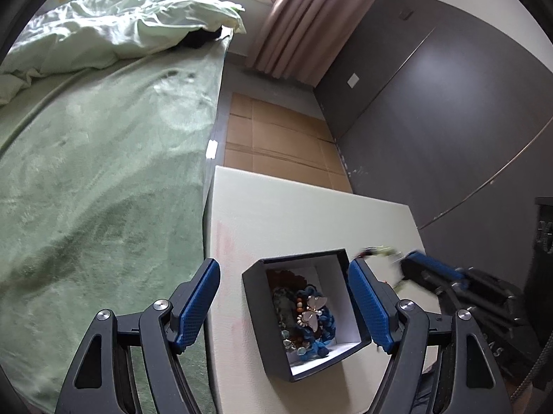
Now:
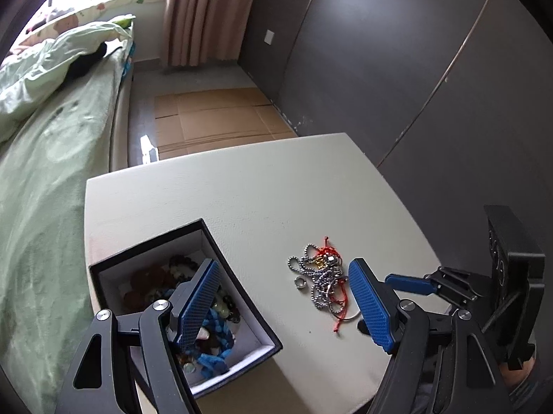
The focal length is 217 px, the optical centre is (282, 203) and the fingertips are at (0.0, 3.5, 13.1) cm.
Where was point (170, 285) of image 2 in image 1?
[298, 287]
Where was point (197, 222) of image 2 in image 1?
[339, 250]
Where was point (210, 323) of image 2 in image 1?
[326, 319]
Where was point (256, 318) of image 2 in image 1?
[356, 322]
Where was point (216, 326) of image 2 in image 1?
[329, 322]
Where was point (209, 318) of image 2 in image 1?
[327, 315]
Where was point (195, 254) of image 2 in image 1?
[303, 269]
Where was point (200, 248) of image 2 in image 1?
[315, 266]
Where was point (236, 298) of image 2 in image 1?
[342, 306]
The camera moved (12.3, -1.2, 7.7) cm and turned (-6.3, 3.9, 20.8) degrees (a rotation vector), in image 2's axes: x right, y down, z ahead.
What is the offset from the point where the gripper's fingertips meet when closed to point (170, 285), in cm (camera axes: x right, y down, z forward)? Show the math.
Match in image 1: (298, 287)
Lens distortion: too large to triangulate
Depth ≈ 16.1 cm
Right of the camera ≈ -9.7 cm
Down from the camera ≈ 7.1 cm
Offset = (right, down, depth) - fingertips = (-9.7, 7.1, 16.1) - (0.0, 3.5, 13.1) = (-9.7, 3.6, 3.0) cm
Would closing now pinch that exact spot? no
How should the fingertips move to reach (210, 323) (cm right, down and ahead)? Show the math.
Match in image 1: (326, 319)
Lens distortion: too large to triangulate
Depth ≈ 13.9 cm
Right of the camera ≈ -5.4 cm
Down from the camera ≈ 9.1 cm
Offset = (right, down, depth) - fingertips = (-5.4, 9.1, 13.9) - (0.0, 3.5, 13.1) = (-5.4, 5.6, 0.8) cm
Would closing now pinch that exact spot? no
